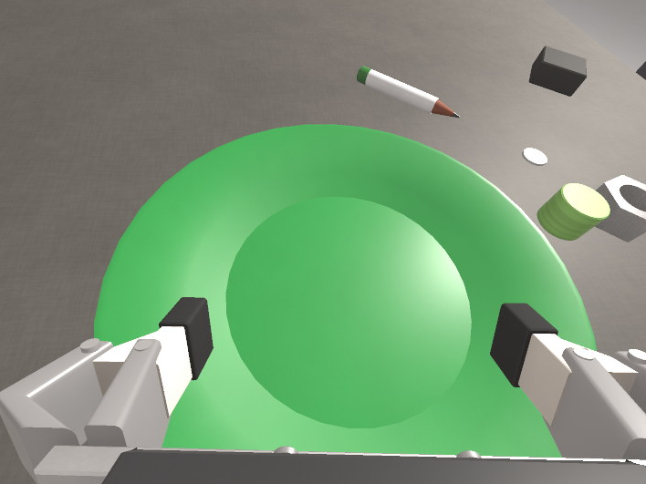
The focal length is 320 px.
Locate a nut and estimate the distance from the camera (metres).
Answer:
(621, 212), 0.205 metres

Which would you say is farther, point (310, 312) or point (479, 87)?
point (479, 87)

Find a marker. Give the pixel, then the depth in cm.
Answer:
(403,92), 27.0 cm

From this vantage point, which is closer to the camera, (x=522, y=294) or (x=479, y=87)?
(x=522, y=294)

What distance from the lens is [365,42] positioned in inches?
13.26

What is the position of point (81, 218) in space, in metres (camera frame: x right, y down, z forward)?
(-0.134, -0.013, 0.175)

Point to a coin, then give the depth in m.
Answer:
(534,157), 0.254 m

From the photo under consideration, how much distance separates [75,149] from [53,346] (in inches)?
5.14

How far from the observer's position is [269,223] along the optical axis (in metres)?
0.183

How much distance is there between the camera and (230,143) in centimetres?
19.0

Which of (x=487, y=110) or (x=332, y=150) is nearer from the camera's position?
(x=332, y=150)

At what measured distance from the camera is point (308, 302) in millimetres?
159

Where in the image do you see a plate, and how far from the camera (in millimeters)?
(342, 296), 163 millimeters

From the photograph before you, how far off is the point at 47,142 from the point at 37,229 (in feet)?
0.236

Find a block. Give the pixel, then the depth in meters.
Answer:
(558, 71), 0.311 meters

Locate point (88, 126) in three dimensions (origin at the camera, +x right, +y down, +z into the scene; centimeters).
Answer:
(-16.1, -7.9, 21.6)

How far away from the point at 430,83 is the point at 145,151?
25.7 centimetres

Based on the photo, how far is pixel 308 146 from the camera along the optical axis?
20.5 centimetres

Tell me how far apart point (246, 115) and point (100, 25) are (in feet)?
0.608

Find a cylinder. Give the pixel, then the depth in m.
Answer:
(573, 211), 0.193 m

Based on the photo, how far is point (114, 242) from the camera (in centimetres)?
16.9

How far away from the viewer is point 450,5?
0.427 metres

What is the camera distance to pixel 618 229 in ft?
0.697
